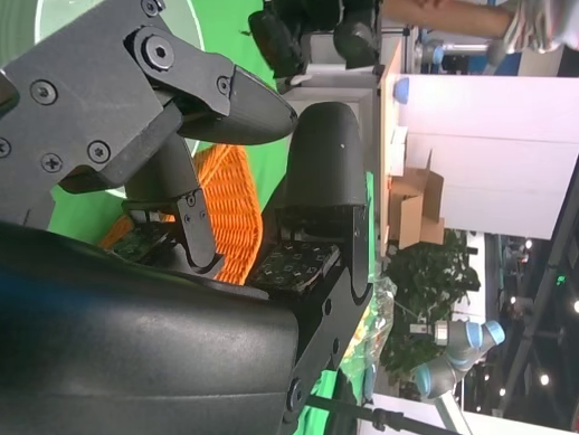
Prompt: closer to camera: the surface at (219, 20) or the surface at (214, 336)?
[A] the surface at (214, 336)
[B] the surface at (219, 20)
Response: [A]

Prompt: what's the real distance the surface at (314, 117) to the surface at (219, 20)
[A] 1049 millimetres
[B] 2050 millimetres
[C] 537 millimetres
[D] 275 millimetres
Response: [C]

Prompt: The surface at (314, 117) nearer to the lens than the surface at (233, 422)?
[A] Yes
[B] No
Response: [B]

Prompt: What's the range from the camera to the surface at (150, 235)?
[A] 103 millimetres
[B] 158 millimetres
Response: [B]

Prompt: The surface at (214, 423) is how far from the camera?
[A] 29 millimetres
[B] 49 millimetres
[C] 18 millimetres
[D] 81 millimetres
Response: [D]

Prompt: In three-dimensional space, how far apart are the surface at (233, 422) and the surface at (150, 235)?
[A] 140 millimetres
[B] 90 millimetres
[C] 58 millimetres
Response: [B]

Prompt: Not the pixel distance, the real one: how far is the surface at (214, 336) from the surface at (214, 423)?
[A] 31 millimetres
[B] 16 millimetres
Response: [B]

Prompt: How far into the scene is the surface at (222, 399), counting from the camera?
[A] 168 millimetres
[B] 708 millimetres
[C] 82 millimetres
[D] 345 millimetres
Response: [C]

